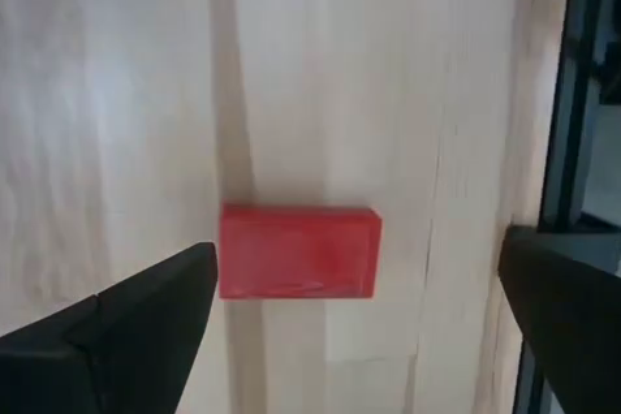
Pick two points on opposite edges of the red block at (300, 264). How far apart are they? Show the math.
Physical size ≈ 3.8 cm
Edge pixels: (300, 206), (300, 298)
Size in the image = 298 - 206 = 92 px
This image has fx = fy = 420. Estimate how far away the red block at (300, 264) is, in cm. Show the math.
Depth = focal length · physical size / size in the image = 420 · 3.8 / 92 = 17.3 cm
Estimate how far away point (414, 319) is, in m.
0.202
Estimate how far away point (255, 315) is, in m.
0.186
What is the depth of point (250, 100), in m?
0.164
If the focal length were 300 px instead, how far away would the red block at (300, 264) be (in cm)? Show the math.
Depth = focal length · physical size / size in the image = 300 · 3.8 / 92 = 12.4 cm
